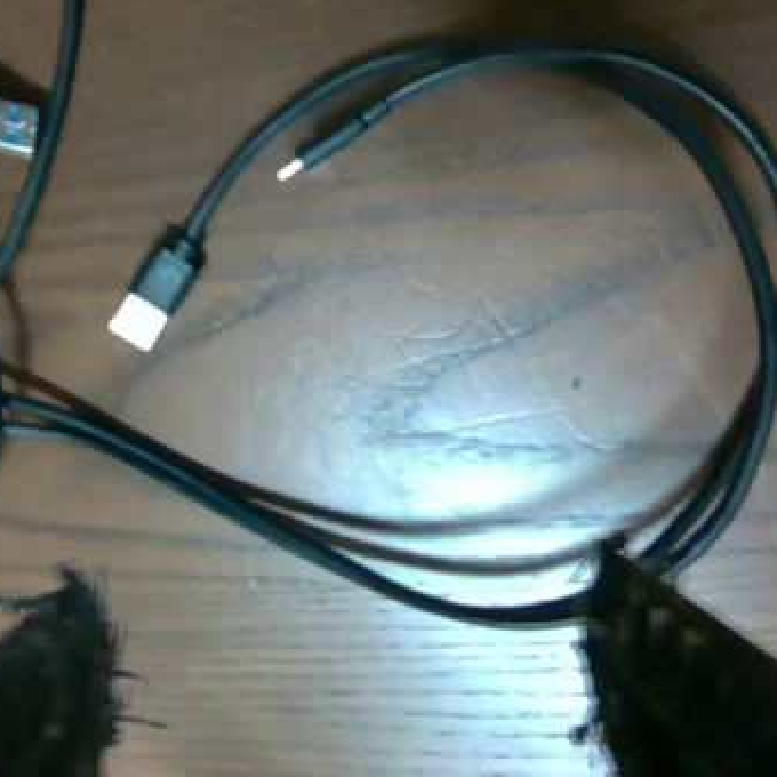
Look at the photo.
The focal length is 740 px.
Q1. how much do we shift the wrist sideways to center the fingers on the silver-tipped plug at (151, 307)
Reply in plain English.
A1. For the silver-tipped plug at (151, 307): 5 cm to the left.

Q2. How far in the gripper's pointing direction does the silver-tipped plug at (151, 307) lie beyond the fingertips? Reply in plain English.
A2. Roughly 13 cm.

